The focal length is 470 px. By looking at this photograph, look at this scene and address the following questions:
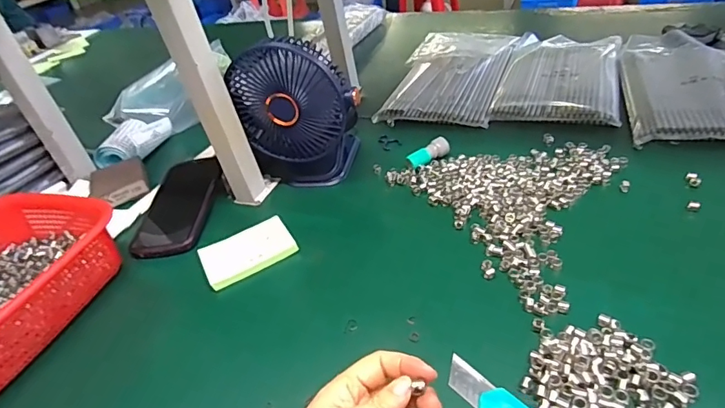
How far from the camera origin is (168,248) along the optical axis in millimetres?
589

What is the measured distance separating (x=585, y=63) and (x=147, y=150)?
0.742 meters

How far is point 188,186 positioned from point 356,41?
58.9 centimetres

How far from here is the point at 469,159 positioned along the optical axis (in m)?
0.615

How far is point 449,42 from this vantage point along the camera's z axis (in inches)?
35.24

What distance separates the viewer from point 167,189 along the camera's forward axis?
67.1 centimetres

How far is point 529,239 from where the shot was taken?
0.475 meters

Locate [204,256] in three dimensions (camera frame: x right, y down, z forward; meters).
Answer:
(-0.173, 0.058, 0.549)

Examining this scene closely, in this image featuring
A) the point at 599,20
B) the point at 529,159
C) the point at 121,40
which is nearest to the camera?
the point at 529,159

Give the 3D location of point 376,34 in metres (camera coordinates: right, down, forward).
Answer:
(0.039, -0.426, 1.180)

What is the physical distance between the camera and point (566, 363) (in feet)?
1.154

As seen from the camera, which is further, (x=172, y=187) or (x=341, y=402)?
(x=172, y=187)

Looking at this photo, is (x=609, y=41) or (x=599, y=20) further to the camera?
(x=599, y=20)

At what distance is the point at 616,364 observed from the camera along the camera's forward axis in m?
0.340

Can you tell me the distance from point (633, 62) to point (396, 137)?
421 millimetres

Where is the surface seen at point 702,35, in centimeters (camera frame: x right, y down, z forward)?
(61.4, -30.6, 78.6)

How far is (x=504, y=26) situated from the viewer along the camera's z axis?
3.600 ft

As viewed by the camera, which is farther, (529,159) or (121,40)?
(121,40)

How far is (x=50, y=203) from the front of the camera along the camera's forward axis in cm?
63.4

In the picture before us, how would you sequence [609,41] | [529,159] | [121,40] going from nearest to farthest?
[529,159], [609,41], [121,40]

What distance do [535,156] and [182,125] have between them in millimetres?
639

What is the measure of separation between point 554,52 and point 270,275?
64.7 centimetres

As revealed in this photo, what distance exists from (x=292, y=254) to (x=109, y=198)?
0.313 m
